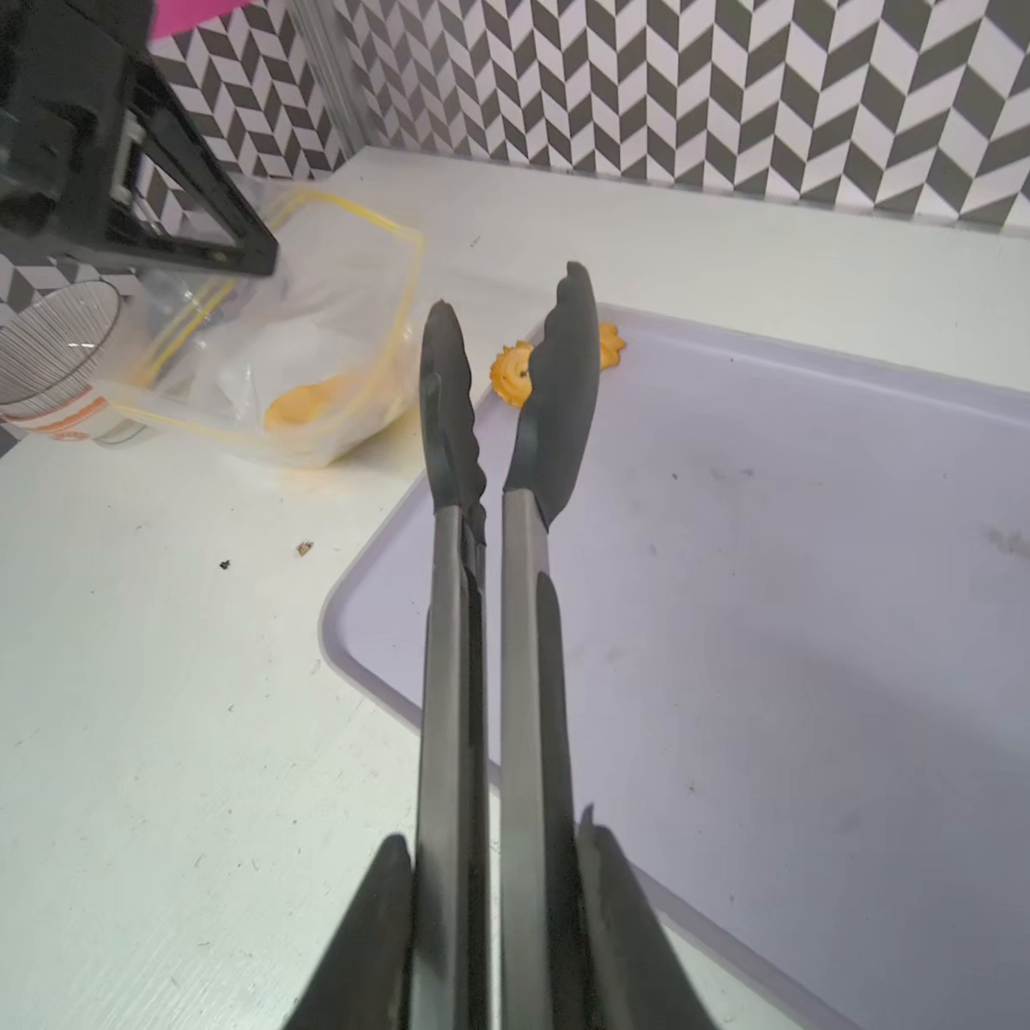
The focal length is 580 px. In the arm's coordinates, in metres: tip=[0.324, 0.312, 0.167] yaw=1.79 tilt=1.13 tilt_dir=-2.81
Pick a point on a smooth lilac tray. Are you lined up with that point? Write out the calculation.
Smooth lilac tray: pixel (903, 584)
Where the gripper would land, going straight down: (448, 858)
Offset right in the image ≈ 0.168 m
Offset up in the image ≈ 0.118 m
Image right, in the arm's axes = (cos(yaw), sin(yaw)) = (cos(1.79), sin(1.79)) = (-0.217, 0.976)
Image up, in the arm's axes = (-sin(yaw), cos(yaw)) = (-0.976, -0.217)
Move = offset right · image right + offset up · image up = 0.168 · (-0.217, 0.976) + 0.118 · (-0.976, -0.217) = (-0.152, 0.138) m
Target = tip + move = (0.324, 0.312) + (-0.152, 0.138) = (0.172, 0.450) m
Distance to move = √((-0.152)² + 0.138²) = 0.205 m
Lined up (within 0.02 m)? 0.205 ≥ 0.02, so no
